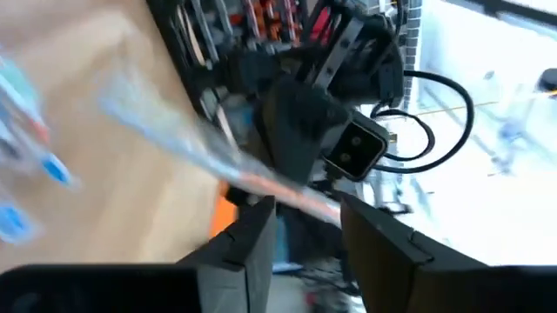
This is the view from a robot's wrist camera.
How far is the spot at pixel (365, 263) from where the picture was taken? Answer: It's roughly 0.082 m from the lens.
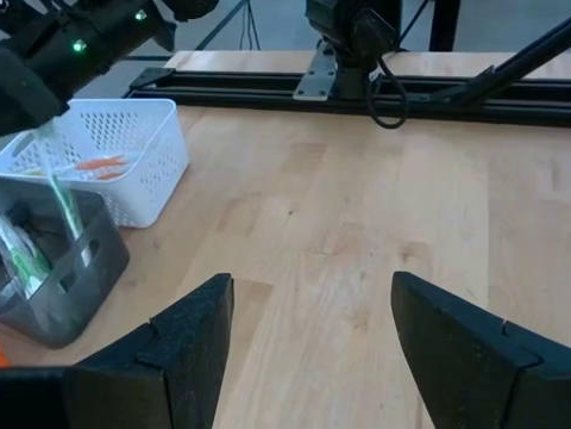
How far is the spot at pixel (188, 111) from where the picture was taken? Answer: It's roughly 0.609 m from the lens.
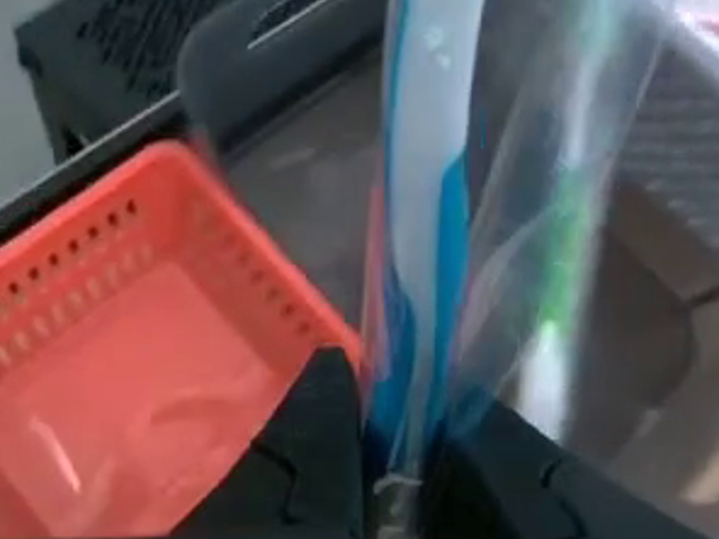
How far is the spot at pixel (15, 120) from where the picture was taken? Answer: It's roughly 1.180 m from the lens.
